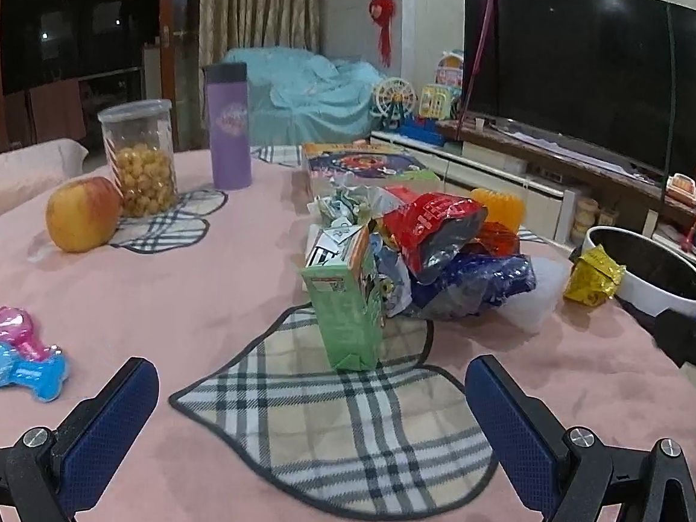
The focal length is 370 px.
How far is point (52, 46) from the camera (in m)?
2.35
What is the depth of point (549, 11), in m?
1.07
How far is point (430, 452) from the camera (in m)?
0.17
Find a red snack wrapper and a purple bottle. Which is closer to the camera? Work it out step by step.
Red snack wrapper: pixel (432, 228), depth ≈ 23.7 cm
Purple bottle: pixel (228, 99), depth ≈ 49.5 cm
Depths: 23.7 < 49.5
Closer to the camera: red snack wrapper
